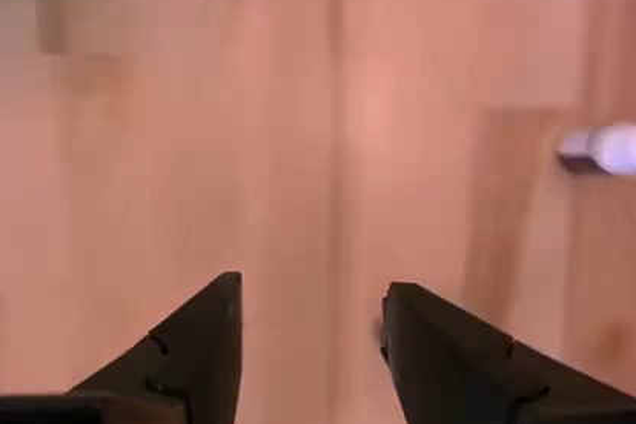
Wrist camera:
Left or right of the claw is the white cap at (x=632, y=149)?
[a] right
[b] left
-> a
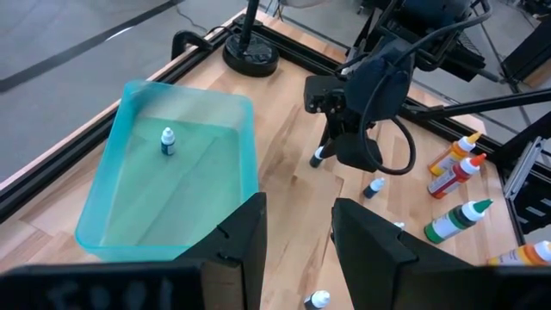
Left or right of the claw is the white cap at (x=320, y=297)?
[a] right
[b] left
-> a
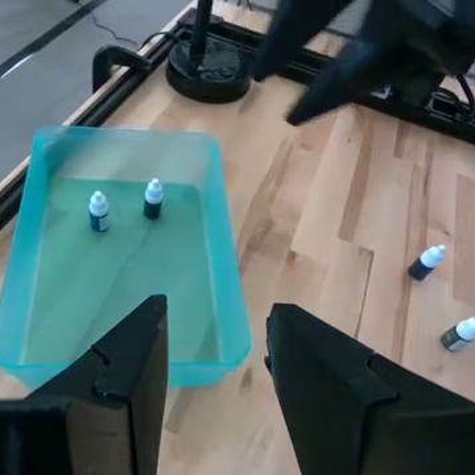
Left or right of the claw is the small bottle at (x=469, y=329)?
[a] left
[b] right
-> b
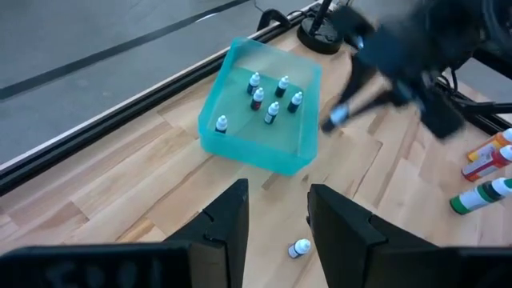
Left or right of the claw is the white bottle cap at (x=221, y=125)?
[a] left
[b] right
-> a
